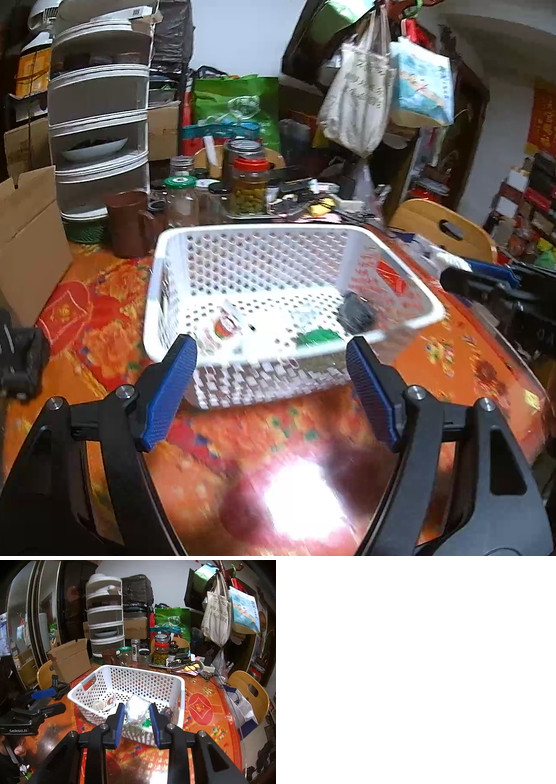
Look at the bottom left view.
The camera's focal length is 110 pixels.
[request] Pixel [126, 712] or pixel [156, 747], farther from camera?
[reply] pixel [156, 747]
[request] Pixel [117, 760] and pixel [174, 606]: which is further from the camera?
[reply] pixel [174, 606]
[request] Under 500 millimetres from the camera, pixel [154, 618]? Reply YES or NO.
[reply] NO
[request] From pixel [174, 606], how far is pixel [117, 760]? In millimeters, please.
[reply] approximately 1475 millimetres
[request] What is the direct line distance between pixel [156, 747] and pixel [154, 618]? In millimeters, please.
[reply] approximately 1177 millimetres
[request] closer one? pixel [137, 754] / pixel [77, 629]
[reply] pixel [137, 754]
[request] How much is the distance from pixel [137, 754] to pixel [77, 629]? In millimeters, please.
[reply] approximately 1299 millimetres
